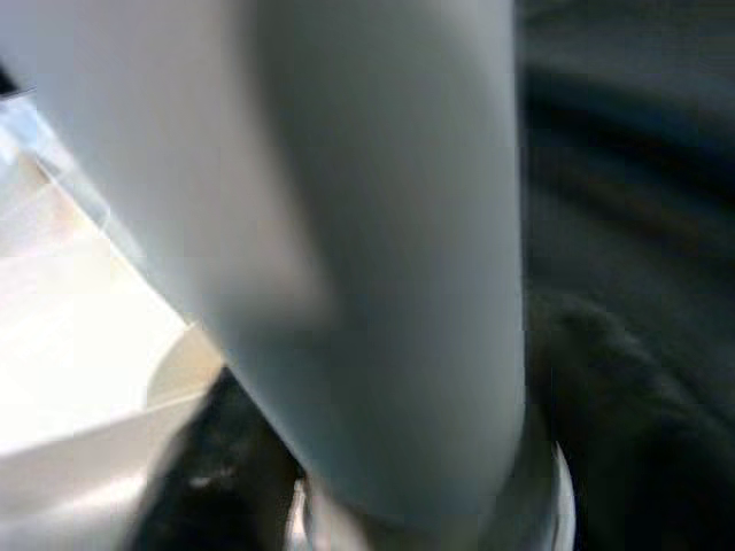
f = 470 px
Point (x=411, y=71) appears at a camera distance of 42 millimetres.
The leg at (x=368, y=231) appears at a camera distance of 49 millimetres.
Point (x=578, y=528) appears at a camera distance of 66 millimetres.
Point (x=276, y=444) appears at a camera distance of 63 millimetres.
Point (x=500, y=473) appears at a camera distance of 63 millimetres.
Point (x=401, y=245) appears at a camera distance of 51 millimetres.
